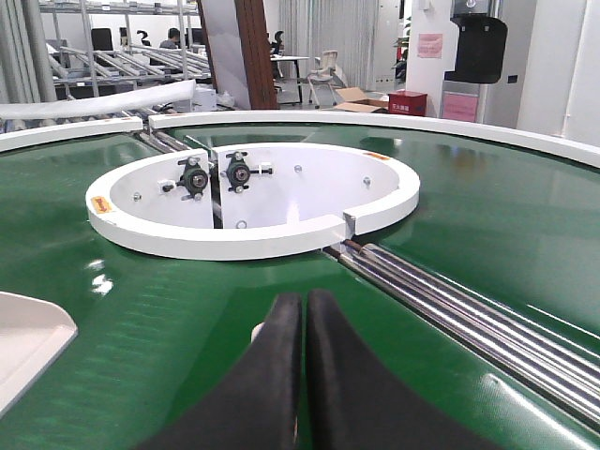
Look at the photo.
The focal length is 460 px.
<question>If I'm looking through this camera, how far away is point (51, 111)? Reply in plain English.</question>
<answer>Point (51, 111) sits 1.86 m from the camera.</answer>
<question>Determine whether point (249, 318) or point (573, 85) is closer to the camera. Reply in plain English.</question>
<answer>Of the two, point (249, 318) and point (573, 85), the one nearest the camera is point (249, 318).</answer>
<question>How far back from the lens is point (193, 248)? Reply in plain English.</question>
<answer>The camera sees point (193, 248) at a depth of 0.66 m.</answer>
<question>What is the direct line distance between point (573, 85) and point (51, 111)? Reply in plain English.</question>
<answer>Going straight from point (573, 85) to point (51, 111) covers 3.19 m.</answer>
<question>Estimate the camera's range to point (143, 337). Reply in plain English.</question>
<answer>The picture puts point (143, 337) at a depth of 0.50 m.</answer>
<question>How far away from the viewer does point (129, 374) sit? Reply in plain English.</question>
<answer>Point (129, 374) appears at a camera distance of 0.45 m.</answer>
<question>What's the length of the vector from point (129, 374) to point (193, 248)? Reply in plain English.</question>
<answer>A straight line from point (129, 374) to point (193, 248) would be 0.23 m long.</answer>
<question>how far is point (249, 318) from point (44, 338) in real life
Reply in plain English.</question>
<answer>The segment joining point (44, 338) and point (249, 318) has a length of 0.22 m.</answer>
